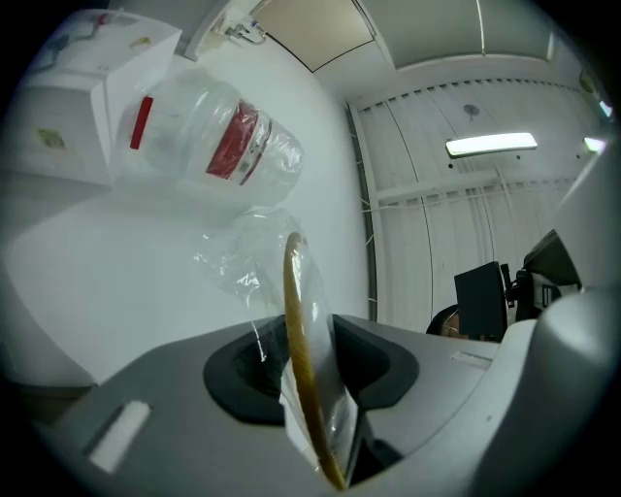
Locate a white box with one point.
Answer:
(68, 97)

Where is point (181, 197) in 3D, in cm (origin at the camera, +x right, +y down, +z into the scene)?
(-36.3, -14.5, 32.8)

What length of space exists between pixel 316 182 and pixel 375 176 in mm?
1318

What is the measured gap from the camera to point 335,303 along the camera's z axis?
0.930 m

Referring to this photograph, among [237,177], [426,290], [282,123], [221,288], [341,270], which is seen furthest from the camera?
[426,290]

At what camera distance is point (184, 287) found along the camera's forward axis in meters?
0.321

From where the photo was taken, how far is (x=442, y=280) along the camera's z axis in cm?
123.3

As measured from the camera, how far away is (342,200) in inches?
48.59

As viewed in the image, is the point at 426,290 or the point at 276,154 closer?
the point at 276,154

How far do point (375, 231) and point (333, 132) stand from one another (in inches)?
48.13

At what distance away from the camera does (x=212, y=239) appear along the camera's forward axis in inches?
15.69

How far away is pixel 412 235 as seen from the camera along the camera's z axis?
146.9cm

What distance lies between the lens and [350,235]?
1277 millimetres

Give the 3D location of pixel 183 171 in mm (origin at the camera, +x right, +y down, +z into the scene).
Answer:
(-284, -175, 249)

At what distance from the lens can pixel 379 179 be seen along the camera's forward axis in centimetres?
174.9

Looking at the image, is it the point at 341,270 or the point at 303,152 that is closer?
the point at 303,152

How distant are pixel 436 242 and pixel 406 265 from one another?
16.88 inches

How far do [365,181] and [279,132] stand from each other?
1.754 m
